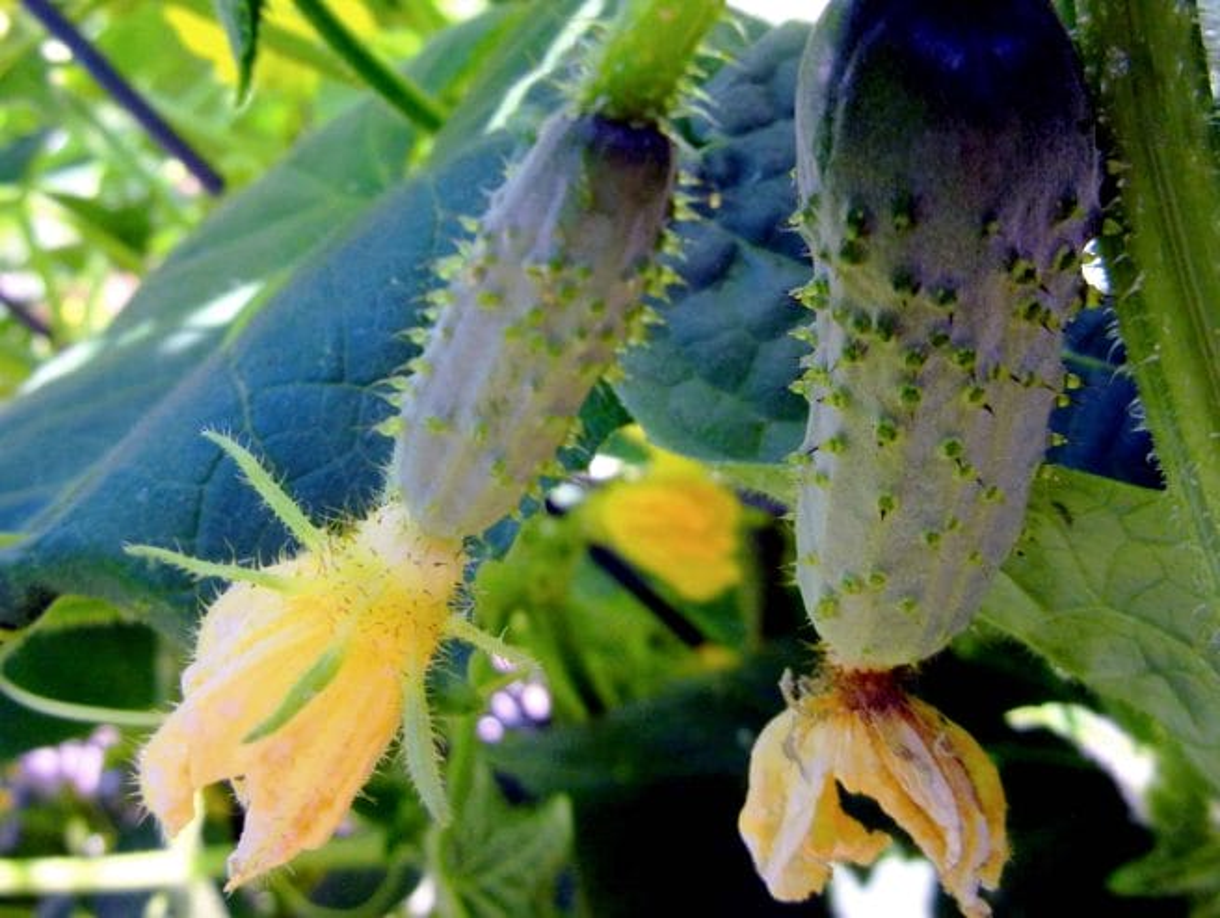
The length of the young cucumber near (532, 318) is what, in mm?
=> About 41 mm.
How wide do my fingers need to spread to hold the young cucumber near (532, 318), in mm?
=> Best guess: 16 mm.
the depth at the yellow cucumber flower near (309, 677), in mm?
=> 195 mm.
